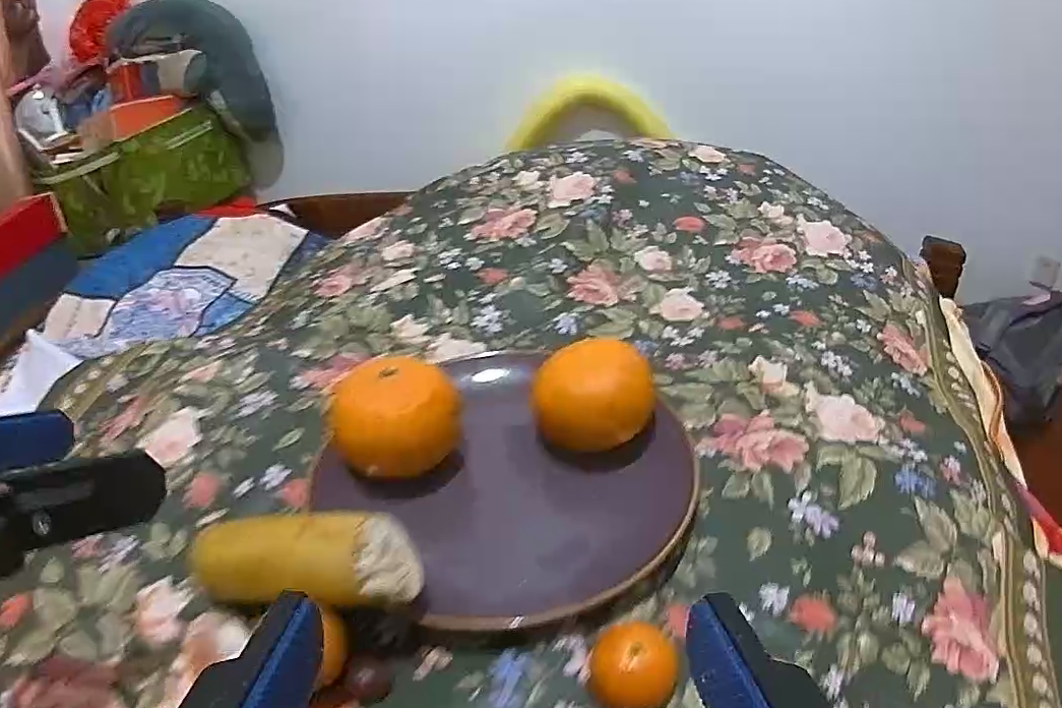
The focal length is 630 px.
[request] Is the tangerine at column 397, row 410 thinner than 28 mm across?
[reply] No
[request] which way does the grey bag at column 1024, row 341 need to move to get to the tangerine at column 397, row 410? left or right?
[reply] Left
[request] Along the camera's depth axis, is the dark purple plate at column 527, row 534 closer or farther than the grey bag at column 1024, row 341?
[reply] Closer
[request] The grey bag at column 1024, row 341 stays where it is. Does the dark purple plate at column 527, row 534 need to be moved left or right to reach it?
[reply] Right
